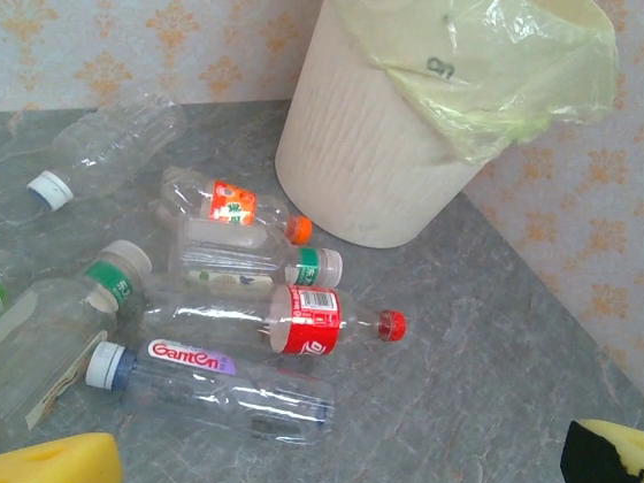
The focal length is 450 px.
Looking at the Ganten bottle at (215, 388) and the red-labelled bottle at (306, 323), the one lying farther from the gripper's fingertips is the red-labelled bottle.
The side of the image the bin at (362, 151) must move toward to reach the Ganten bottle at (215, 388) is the left.
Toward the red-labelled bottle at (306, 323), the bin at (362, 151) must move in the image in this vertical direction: down.
